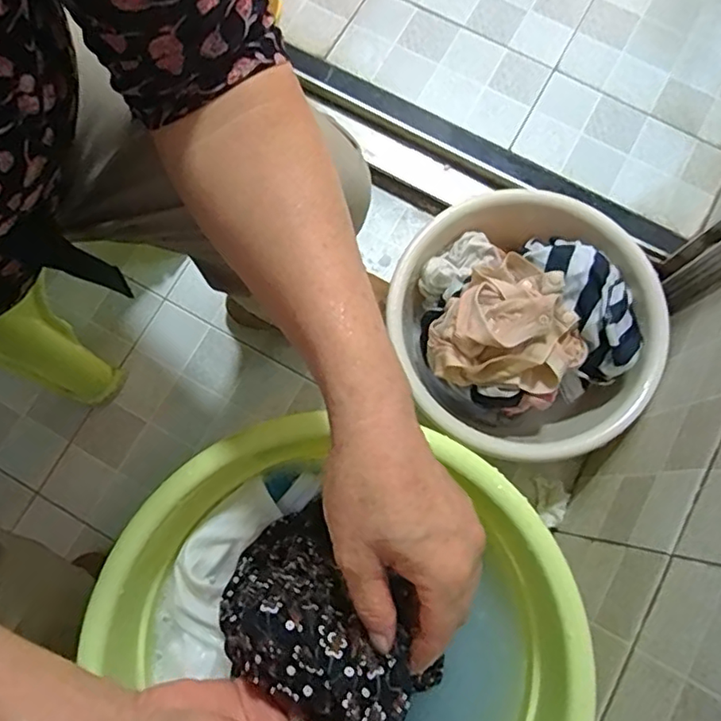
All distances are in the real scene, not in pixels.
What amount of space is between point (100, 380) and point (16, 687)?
0.516 m

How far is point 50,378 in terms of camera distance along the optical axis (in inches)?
27.43

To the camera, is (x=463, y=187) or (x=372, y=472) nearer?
(x=372, y=472)

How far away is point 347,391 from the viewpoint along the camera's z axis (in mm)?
279

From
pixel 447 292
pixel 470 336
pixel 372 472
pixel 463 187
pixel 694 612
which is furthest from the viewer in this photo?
pixel 463 187

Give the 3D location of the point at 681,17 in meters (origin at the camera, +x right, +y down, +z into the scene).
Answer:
(0.472, -0.504, 0.858)

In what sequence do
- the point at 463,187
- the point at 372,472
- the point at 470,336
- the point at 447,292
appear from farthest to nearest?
the point at 463,187
the point at 447,292
the point at 470,336
the point at 372,472

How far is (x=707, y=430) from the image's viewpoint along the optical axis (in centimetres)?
50.5

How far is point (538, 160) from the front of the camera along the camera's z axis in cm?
81.5

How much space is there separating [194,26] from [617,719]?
50.6cm

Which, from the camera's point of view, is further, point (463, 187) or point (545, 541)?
point (463, 187)

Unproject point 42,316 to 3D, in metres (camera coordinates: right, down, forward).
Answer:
(-0.338, -0.047, 0.621)

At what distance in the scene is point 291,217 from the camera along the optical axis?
293 mm

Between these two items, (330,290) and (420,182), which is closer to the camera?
(330,290)

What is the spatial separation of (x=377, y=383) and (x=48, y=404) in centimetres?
65.2

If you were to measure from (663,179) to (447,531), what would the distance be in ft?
2.399

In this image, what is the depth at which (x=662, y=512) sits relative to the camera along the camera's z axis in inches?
20.01

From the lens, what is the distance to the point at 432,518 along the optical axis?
27.3 cm

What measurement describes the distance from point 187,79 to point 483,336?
408mm

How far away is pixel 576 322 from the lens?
65.1 cm

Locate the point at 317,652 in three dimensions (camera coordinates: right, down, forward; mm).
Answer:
(-22, 146, 293)

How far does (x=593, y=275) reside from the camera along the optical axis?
65.4 centimetres

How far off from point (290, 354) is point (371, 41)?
0.479 metres
